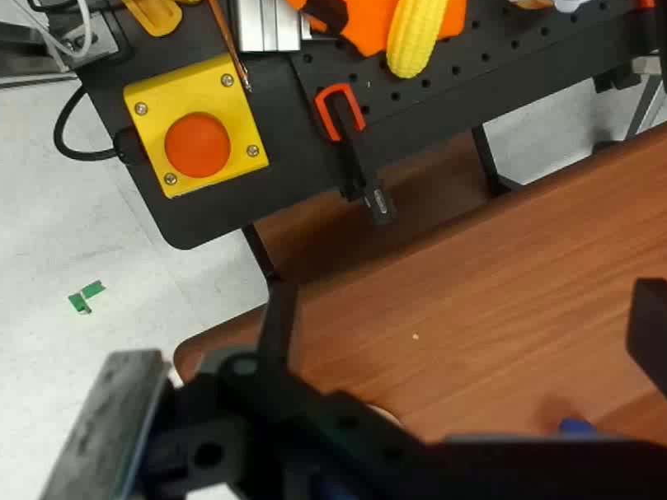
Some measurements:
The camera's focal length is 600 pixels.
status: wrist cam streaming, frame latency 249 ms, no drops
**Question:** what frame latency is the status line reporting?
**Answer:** 249 ms

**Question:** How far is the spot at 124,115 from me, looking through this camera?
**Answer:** 17.2 inches

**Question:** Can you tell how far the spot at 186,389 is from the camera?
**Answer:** 4.6 inches

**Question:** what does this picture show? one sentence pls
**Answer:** A robot or hand-held gripper's view looking down at a wooden table and a black perforated surface holding a big red button, a clamp and a yellow corn cob.

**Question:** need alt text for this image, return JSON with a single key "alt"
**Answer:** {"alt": "Wrist camera view of a wooden table beside a black perforated work surface with a red button on a yellow plate and a yellow corn cob"}

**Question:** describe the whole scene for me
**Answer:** A wood-grain table sits next to a black surface with rows of holes, over a pale floor. On the black surface are a red push button on a yellow plate, a toy-like ear of corn, an orange item and a black and orange clamp. Dark, blurry gripper parts fill the bottom of the view.

